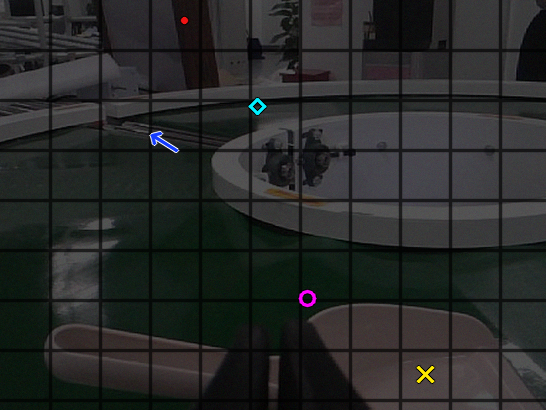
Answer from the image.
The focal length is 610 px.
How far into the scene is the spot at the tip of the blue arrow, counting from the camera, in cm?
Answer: The camera is separated from the spot at the tip of the blue arrow by 122.4cm.
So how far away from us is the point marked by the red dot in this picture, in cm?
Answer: The point marked by the red dot has a depth from the camera of 192.2cm.
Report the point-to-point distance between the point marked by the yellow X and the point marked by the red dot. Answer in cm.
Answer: In the real scene, the point marked by the yellow X and the point marked by the red dot are separated by 170.1cm, point to point.
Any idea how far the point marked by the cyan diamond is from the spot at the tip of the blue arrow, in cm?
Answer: The direct distance between the point marked by the cyan diamond and the spot at the tip of the blue arrow works out to 39.9cm.
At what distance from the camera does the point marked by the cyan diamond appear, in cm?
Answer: In camera coordinates, the point marked by the cyan diamond has a depth of 155.1cm.
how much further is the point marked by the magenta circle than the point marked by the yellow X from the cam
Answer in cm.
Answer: The offset in depth of the point marked by the magenta circle relative to the point marked by the yellow X is 11.7cm.
